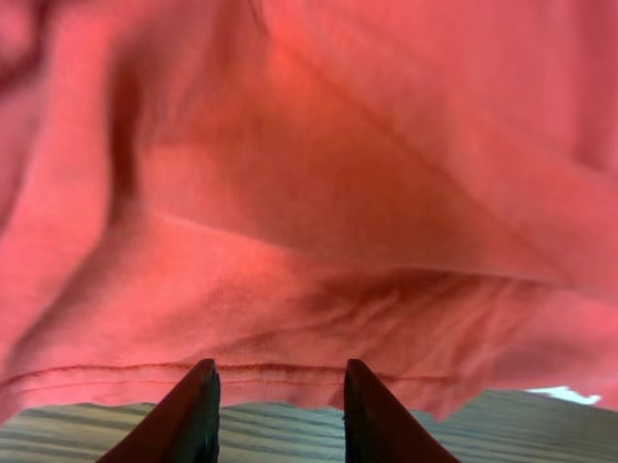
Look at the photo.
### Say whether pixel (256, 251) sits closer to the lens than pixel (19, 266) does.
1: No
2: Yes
1

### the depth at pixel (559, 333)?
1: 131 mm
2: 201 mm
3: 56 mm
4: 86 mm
2

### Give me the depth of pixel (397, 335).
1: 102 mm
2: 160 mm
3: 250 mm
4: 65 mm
2

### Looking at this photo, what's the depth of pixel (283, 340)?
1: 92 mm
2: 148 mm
2

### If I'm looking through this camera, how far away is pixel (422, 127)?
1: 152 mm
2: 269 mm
1

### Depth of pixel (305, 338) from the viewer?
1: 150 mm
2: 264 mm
1

